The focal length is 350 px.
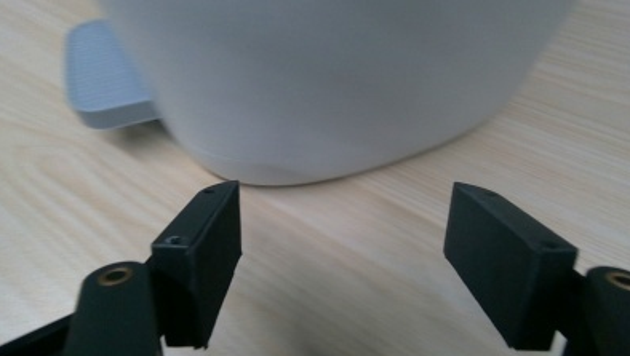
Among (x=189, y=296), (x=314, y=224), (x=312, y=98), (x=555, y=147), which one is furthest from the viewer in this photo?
(x=555, y=147)

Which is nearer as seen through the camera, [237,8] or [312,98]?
[237,8]

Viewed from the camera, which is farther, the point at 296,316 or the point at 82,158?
the point at 82,158

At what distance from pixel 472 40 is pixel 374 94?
0.035 metres

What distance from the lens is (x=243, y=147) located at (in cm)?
12.5

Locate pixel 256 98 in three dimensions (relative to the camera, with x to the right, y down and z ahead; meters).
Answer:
(-0.018, -0.025, 0.107)

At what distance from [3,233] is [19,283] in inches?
0.98

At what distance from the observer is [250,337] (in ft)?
0.368

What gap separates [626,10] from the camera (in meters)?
0.228

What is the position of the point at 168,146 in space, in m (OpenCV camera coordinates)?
(-0.068, -0.015, 0.159)

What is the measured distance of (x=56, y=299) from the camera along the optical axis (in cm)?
11.9

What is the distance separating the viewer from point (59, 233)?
0.435 feet

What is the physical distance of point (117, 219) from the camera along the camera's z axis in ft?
0.448

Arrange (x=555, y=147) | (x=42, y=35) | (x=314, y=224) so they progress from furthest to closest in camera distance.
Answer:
(x=42, y=35) > (x=555, y=147) > (x=314, y=224)

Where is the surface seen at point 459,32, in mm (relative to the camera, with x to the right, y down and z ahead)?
(45, -45, 108)

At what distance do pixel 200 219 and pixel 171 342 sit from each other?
0.079 feet

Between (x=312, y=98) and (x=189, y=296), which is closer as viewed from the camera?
(x=189, y=296)

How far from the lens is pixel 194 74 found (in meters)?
0.103

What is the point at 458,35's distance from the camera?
0.108 meters

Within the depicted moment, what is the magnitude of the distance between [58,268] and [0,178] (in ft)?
0.192

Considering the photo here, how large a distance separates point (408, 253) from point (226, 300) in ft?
0.223

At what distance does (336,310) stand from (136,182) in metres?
0.099

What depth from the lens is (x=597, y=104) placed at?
178mm
